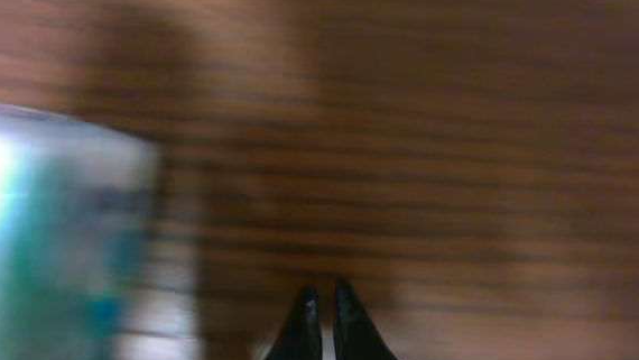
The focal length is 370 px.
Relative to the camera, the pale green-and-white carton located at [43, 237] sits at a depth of 3.6 inches.
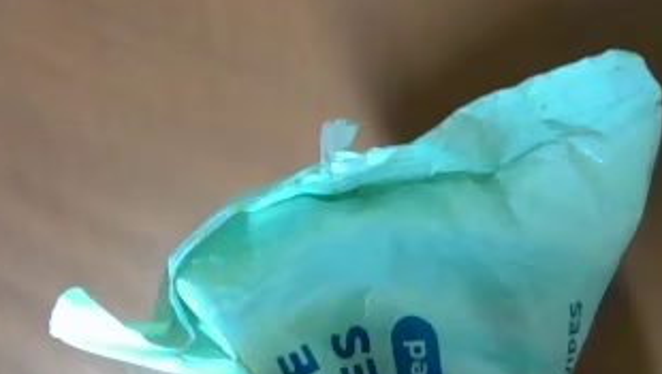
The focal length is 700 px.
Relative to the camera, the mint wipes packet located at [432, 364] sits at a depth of 2.9 inches.
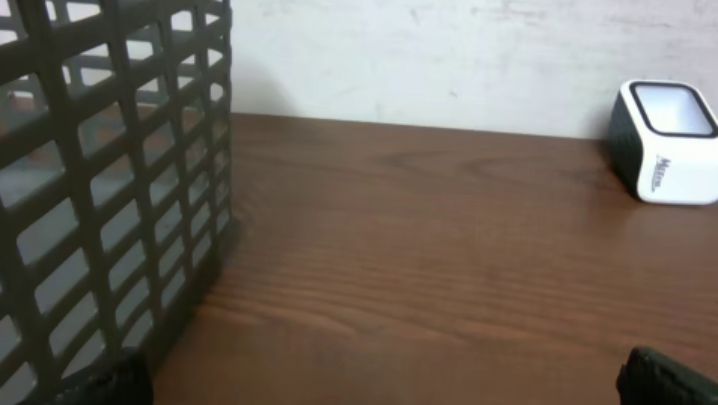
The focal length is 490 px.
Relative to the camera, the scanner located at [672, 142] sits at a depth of 17.0 inches.
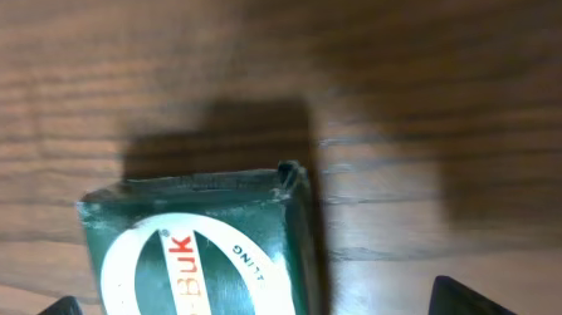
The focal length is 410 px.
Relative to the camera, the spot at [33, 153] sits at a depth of 5.3 inches.
